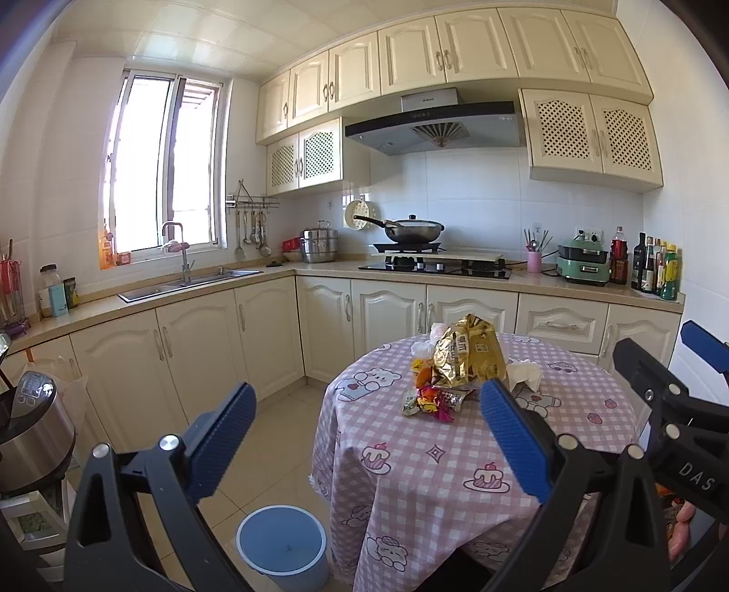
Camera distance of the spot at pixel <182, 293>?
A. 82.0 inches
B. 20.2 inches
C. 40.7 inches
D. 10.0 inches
C. 40.7 inches
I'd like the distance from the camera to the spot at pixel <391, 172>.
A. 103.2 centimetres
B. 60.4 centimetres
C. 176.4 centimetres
C. 176.4 centimetres
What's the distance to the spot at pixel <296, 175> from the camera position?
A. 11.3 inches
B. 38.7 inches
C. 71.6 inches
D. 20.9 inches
C. 71.6 inches
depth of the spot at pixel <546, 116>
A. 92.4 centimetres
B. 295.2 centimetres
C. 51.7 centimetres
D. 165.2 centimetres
A. 92.4 centimetres
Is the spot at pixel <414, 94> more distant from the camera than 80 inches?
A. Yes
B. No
B. No
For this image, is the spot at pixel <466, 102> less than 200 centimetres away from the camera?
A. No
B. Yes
B. Yes
